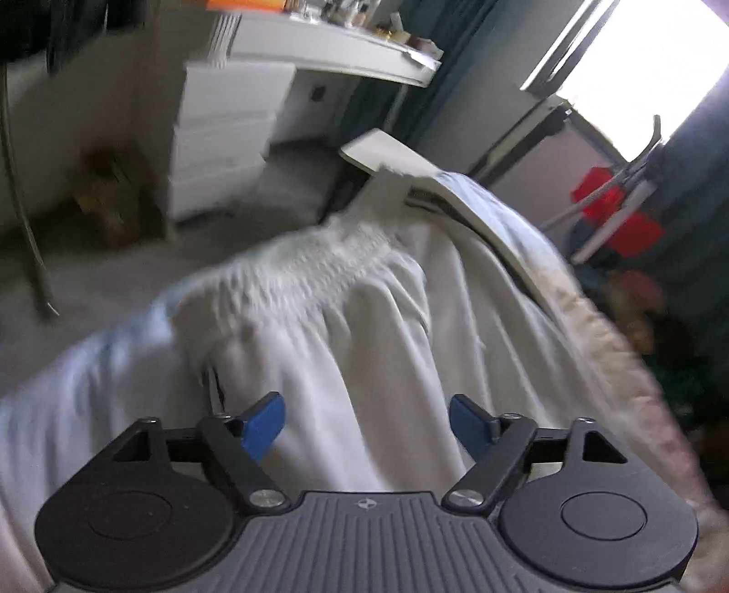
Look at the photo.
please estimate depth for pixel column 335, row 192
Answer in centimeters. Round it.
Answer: 108 cm
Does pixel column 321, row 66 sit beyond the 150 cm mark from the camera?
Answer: no
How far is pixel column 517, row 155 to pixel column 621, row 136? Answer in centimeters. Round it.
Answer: 96 cm
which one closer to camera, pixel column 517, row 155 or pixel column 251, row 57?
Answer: pixel column 251, row 57
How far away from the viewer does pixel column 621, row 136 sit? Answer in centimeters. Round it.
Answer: 112 cm
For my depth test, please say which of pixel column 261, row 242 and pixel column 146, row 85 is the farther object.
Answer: pixel column 261, row 242
